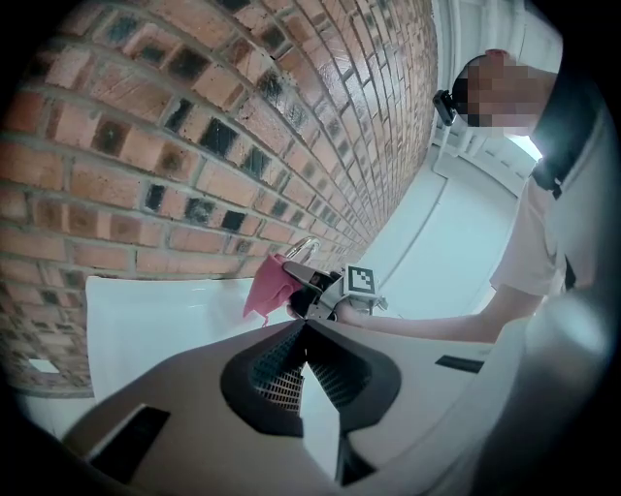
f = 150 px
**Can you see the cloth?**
yes

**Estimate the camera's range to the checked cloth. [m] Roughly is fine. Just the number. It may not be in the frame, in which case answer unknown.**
unknown

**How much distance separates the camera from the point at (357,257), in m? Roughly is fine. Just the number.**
1.47

